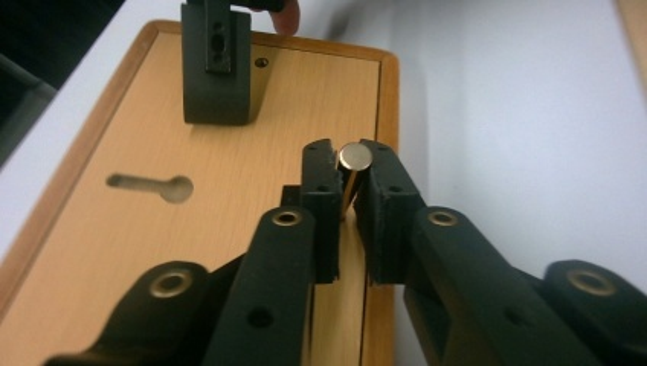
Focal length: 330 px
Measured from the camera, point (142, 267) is 10.4 centimeters away.
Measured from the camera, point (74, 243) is 10.5 centimeters away.
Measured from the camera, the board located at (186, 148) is 12.7 centimeters away.
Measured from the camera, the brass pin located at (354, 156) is 9.4 centimeters away.
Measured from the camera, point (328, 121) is 13.5 centimeters away.
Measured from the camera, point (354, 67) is 15.3 centimeters away.
